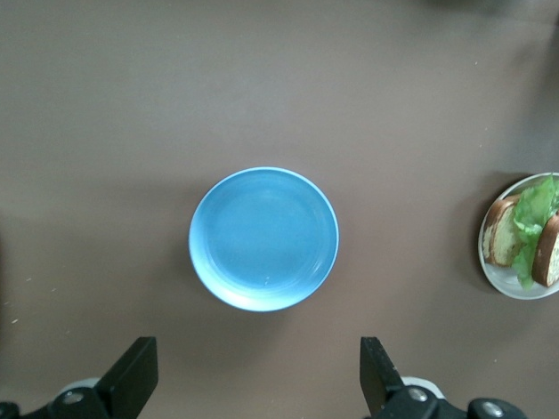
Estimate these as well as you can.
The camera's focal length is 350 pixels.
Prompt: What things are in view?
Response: two plates, bread slices, lettuce, gripper fingers

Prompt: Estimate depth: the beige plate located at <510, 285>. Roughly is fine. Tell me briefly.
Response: Close to 534 mm.

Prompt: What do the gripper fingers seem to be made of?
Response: black plastic, with metal screws

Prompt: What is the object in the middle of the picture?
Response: an empty blue plate

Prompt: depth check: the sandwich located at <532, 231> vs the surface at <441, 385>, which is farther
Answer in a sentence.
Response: The surface at <441, 385> is the more distant one.

